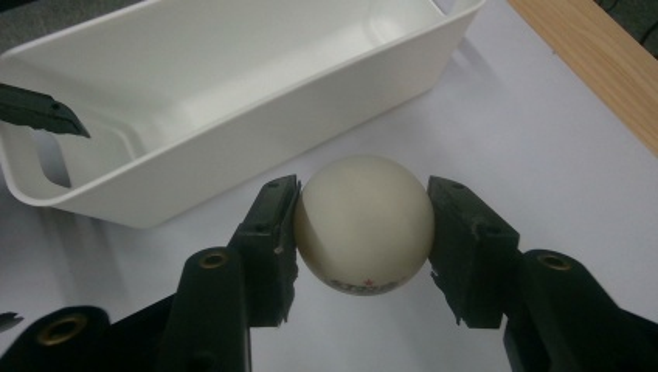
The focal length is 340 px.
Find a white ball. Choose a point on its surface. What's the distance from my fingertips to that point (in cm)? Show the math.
Where the fingertips would meet: pixel (355, 205), depth ≈ 11.2 cm
White ball: pixel (363, 214), depth ≈ 8.4 cm
Ahead = object depth - fingertip depth = 8.4 - 11.2 = -2.8 cm
Right of the fingertips ≈ 0.0 cm
Down from the fingertips ≈ 0.1 cm
Straight-line distance = √(ahead² + right² + down²) = √((-2.8)² + 0.0² + 0.1²) = 2.8 cm
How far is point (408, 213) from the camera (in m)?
0.086
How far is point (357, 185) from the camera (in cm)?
9.0
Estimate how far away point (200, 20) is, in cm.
22.0
